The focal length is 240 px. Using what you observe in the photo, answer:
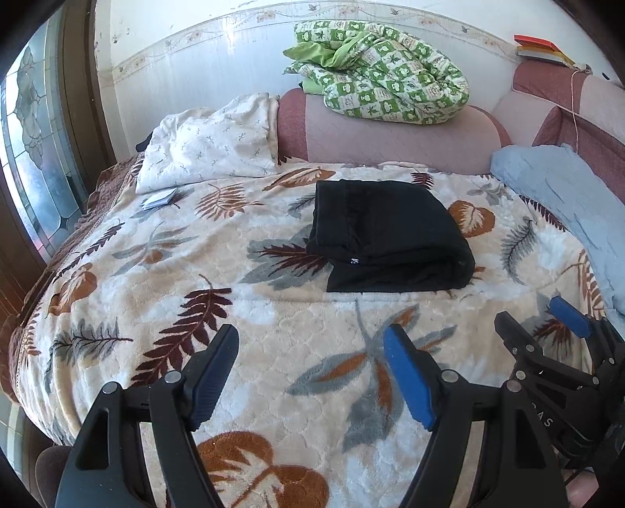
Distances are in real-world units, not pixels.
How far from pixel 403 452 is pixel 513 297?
245mm

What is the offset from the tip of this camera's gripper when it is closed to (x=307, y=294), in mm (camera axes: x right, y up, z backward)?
(-4, 1, -132)

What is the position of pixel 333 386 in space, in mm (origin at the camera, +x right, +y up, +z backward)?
(18, -104, -184)

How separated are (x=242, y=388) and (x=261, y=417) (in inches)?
1.25

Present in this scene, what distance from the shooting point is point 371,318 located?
0.235 meters

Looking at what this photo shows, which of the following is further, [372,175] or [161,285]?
[372,175]

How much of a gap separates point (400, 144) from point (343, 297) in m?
0.518

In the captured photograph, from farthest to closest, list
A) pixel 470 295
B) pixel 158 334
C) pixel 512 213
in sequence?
pixel 512 213
pixel 470 295
pixel 158 334

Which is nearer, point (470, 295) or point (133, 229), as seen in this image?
point (470, 295)

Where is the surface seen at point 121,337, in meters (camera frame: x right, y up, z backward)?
(-0.217, -0.084, -0.201)

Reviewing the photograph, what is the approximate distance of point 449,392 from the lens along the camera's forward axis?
6.2cm

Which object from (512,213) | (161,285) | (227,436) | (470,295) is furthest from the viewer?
(512,213)

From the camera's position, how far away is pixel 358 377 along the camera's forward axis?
0.619 feet

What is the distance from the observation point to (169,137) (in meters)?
0.542

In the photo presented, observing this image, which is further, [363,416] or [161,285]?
[161,285]

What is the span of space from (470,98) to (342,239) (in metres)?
0.947

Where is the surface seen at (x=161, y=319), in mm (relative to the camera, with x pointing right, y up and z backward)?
(-169, -63, -227)

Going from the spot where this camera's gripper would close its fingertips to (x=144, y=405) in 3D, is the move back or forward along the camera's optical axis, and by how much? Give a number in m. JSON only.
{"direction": "back", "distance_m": 0.073}

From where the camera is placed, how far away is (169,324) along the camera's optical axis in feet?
0.735

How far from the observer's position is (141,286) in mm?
246

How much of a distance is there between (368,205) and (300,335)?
198 mm

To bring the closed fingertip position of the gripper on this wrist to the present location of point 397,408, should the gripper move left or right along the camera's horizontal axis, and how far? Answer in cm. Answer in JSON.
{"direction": "right", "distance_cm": 7.1}

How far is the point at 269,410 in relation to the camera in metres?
0.168

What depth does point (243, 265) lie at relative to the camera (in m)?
0.306

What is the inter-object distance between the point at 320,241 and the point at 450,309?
170 mm

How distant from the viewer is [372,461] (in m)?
0.131

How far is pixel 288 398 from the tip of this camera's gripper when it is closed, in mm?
92
